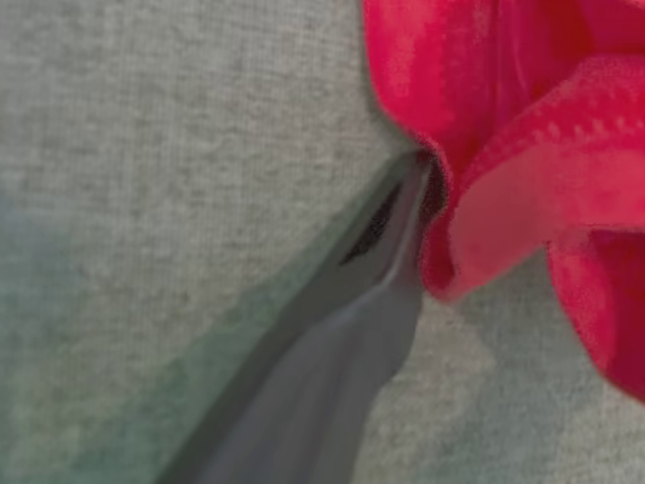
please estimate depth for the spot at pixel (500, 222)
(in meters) Around 0.081 m.
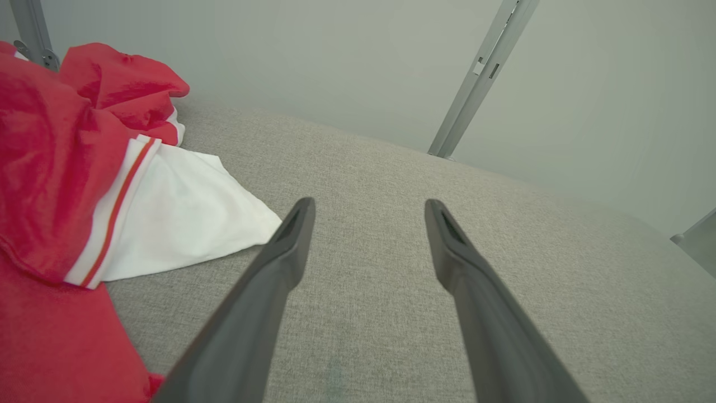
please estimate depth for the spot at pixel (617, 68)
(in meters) Around 0.629 m.
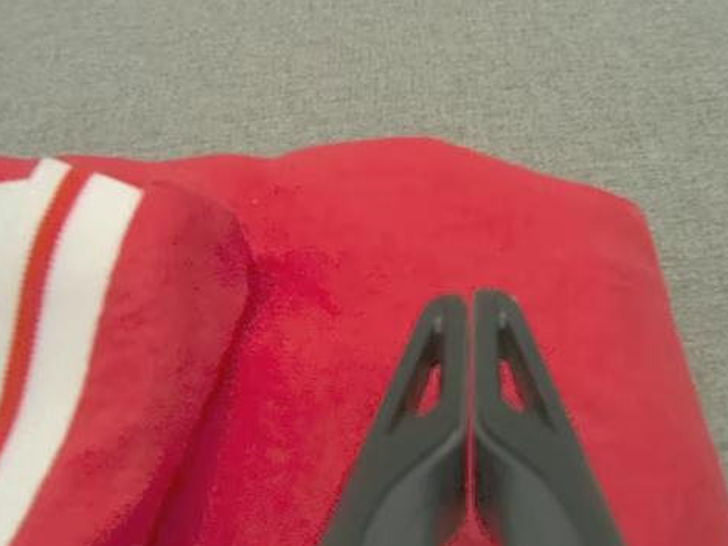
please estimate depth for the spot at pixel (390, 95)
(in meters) Around 0.241 m.
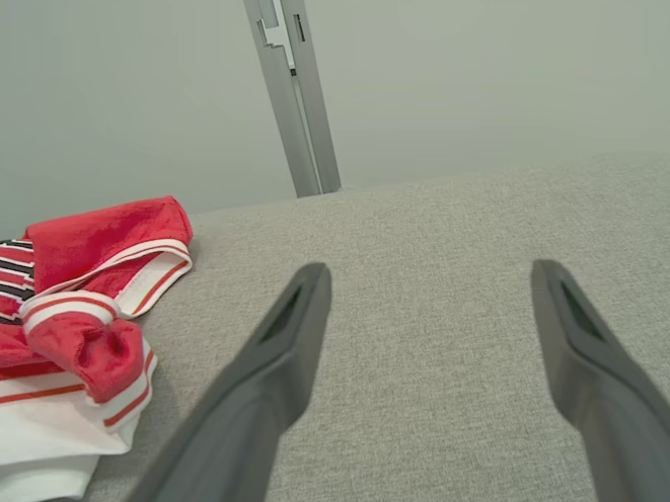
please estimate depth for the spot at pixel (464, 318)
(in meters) Around 0.290 m.
